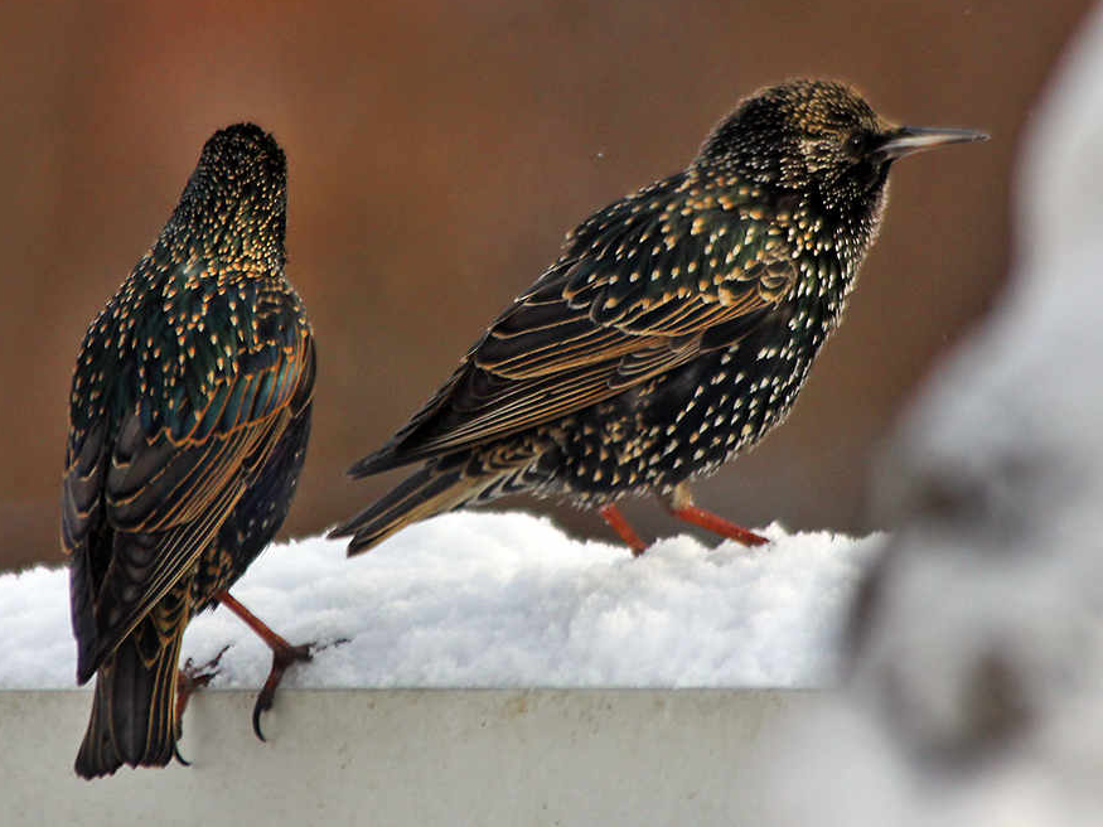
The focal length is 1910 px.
Operator: Give me the difference in range between the starling seen at (x=183, y=443) and pixel (x=959, y=572), the first being farther. Give it in millimetres. Reply in plain English.
Robot: Behind pixel (x=959, y=572), at a greater camera distance, sits the starling seen at (x=183, y=443), by 142 mm.
Operator: Where along the depth axis is pixel (x=1026, y=685), counting from the camera (millimetres)? Reply in plain English.
Robot: The camera's distance to pixel (x=1026, y=685) comes out to 352 mm.
Operator: How far away does the bird standing on snow seen at (x=663, y=323) sit from the point where this was shot (millimetres)? Reply in plain English.
Robot: From the lens, the bird standing on snow seen at (x=663, y=323) is about 534 mm away.
Operator: Is pixel (x=745, y=385) in excess of 300 mm from the lens? True or false?
Robot: true
Operator: Pixel (x=664, y=303) is how far from the camera (millimetres)? Reply in plain English.
Robot: The camera is separated from pixel (x=664, y=303) by 536 mm.
Operator: If I drew a straight line from pixel (x=1026, y=685) to the bird standing on snow seen at (x=663, y=323), how long would it be (millimetres)? Reply in plain English.
Robot: A straight line from pixel (x=1026, y=685) to the bird standing on snow seen at (x=663, y=323) would be 202 mm long.
